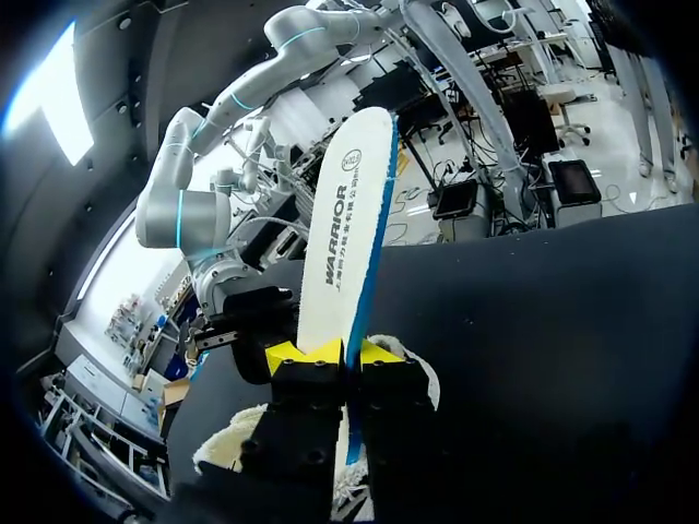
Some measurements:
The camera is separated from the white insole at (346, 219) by 4 in.
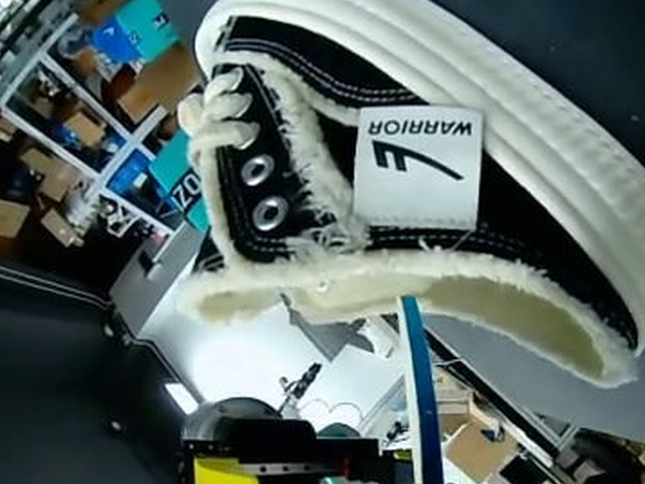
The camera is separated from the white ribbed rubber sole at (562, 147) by 3 in.
